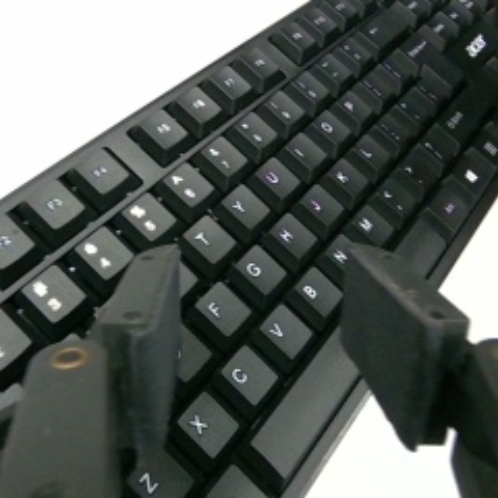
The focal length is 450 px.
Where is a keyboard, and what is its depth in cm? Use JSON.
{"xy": [347, 135], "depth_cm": 18.5}
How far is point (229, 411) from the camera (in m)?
0.13
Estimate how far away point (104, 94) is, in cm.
19.1
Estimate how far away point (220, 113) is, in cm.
17.2
